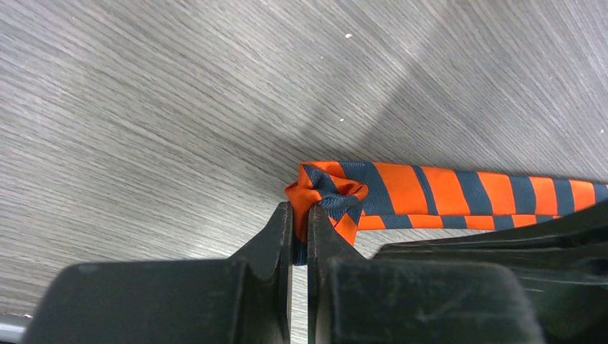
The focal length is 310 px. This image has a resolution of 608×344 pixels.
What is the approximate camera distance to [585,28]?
0.722 feet

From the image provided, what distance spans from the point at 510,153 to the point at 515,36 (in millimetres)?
86

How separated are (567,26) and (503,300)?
0.271m

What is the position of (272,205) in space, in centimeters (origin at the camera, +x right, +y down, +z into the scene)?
(-1.9, 1.9, 18.6)

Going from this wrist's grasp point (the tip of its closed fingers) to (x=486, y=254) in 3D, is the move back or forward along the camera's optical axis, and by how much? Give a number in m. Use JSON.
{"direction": "back", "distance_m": 0.030}

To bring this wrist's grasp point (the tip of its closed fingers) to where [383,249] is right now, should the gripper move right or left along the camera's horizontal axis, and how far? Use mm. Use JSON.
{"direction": "right", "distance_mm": 41}

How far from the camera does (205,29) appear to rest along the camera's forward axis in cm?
14.2

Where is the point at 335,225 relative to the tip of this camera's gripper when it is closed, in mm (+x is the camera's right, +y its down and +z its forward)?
(18, 8, 9)

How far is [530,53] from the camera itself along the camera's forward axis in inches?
8.33

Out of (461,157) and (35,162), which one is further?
(461,157)

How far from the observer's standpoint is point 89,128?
0.141m

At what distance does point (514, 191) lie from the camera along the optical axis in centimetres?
24.3

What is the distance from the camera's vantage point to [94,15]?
0.416ft

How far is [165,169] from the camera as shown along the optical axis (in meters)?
0.158

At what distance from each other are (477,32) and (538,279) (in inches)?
6.12

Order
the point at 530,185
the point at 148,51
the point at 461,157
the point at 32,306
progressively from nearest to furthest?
the point at 148,51 < the point at 32,306 < the point at 461,157 < the point at 530,185

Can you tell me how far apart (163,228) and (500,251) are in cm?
16.0

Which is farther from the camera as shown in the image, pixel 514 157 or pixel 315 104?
pixel 514 157

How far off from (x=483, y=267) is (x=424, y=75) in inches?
7.06

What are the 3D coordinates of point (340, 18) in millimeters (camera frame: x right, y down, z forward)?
(19, -81, 161)

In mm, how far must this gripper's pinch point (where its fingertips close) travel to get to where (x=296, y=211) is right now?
15

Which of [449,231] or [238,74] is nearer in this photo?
[238,74]

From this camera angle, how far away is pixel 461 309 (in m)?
0.031

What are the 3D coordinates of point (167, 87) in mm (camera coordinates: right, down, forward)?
(-64, -41, 145)

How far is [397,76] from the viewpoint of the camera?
0.602 feet

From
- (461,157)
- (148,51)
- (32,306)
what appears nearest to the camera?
(148,51)

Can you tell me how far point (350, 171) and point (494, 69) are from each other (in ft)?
0.401
